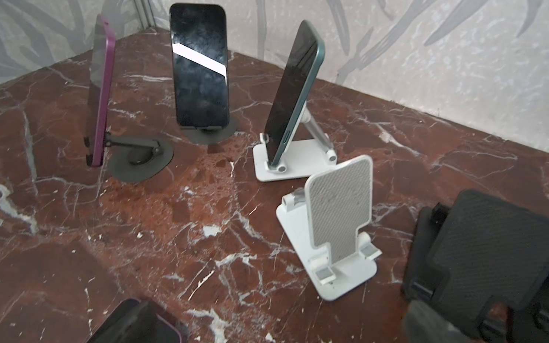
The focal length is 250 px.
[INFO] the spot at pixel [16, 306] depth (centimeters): 23
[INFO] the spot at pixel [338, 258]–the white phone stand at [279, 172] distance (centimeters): 13
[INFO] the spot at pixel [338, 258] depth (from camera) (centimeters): 23
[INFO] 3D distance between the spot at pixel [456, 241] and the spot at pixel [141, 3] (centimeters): 86
